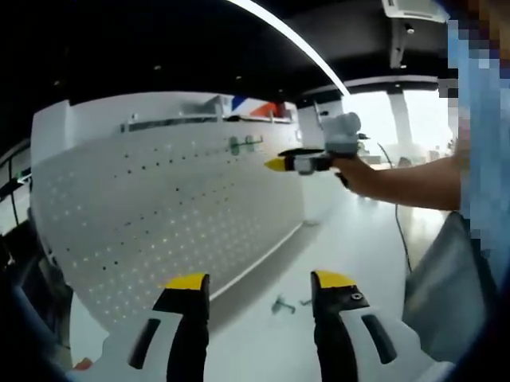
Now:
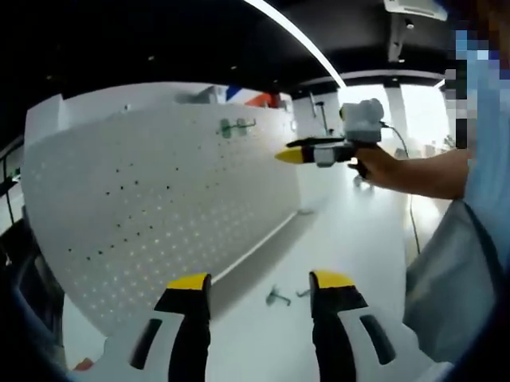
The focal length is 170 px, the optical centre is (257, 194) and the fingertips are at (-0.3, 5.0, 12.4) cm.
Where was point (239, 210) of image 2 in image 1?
[246, 224]
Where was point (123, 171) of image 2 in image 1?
[132, 183]
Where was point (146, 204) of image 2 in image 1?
[155, 214]
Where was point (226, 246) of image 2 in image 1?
[234, 256]
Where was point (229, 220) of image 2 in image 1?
[238, 233]
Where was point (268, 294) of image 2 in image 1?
[274, 303]
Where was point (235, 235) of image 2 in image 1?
[243, 247]
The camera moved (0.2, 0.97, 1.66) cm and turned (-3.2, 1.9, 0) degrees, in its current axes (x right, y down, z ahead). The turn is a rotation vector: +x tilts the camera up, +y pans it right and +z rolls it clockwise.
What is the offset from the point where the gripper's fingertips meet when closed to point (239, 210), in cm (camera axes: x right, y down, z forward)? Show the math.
Match in image 1: (246, 224)
Lens distortion: small
With the camera's turn undone = (246, 224) rotated by (3.2, -1.9, 0) degrees = (240, 214)
Disparity in y = 214 - 210 = 4 px, too small to triangulate
Estimated depth ≈ 38.9 cm
Right of the camera = (x - centre x) · depth / focal length = (239 - 257) · 38.9 / 170 = -4.1 cm
Down from the camera = (y - centre y) · depth / focal length = (210 - 194) · 38.9 / 170 = 3.7 cm
From the fingertips = (right, down, depth) - fingertips = (-4.1, 3.7, 38.9) - (-0.3, 5.0, 12.4) = (-3.8, -1.3, 26.5) cm
Between the fingers? no
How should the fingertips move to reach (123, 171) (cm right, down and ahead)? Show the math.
Match in image 1: (132, 183)
Lens distortion: too large to triangulate
Estimated depth ≈ 19.2 cm
Right of the camera ≈ -20.1 cm
Down from the camera ≈ -3.5 cm
From the fingertips = (right, down, depth) - fingertips = (-20.1, -3.5, 19.2) - (-0.3, 5.0, 12.4) = (-19.8, -8.5, 6.8) cm
Between the fingers? no
